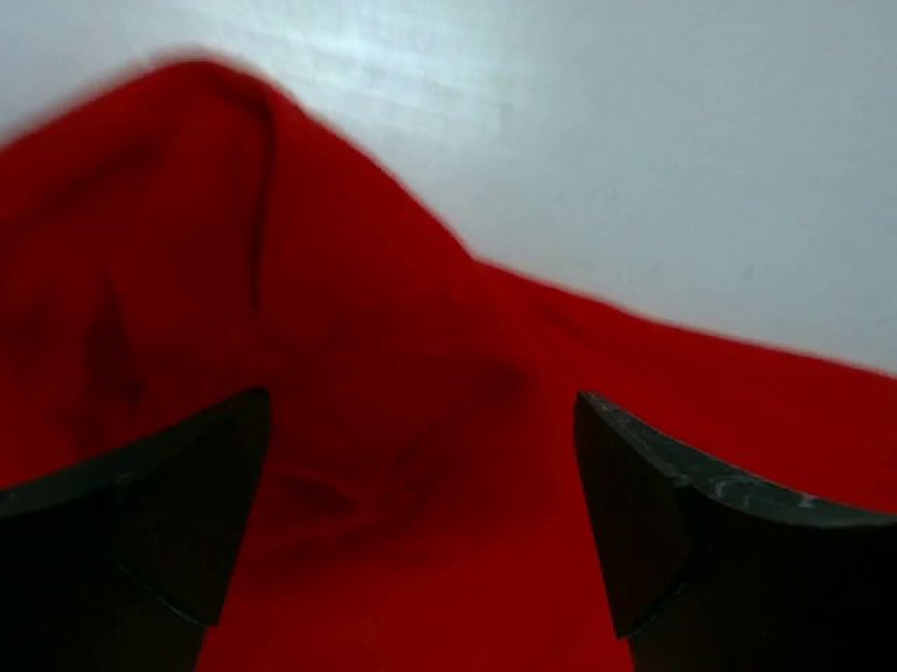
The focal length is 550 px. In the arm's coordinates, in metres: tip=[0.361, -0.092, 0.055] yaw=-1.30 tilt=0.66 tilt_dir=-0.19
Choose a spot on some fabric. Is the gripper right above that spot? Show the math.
Fabric: at (351, 406)
Going straight down, the gripper lands at: (393, 370)
Offset right in the picture ≈ -0.013 m
Offset up in the picture ≈ -0.011 m
Picture right, in the arm's axes = (cos(yaw), sin(yaw)) = (cos(-1.30), sin(-1.30)) = (0.267, -0.964)
Picture up, in the arm's axes = (-sin(yaw), cos(yaw)) = (0.964, 0.267)
Move = offset right × picture right + offset up × picture up = -0.013 × (0.267, -0.964) + (-0.011) × (0.964, 0.267) = (-0.014, 0.010) m
Target = tip + move = (0.361, -0.092) + (-0.014, 0.010) = (0.347, -0.082) m
Length of the move = √((-0.014)² + 0.010²) = 0.017 m
Lined up (within 0.02 m)? 0.017 < 0.02, so yes
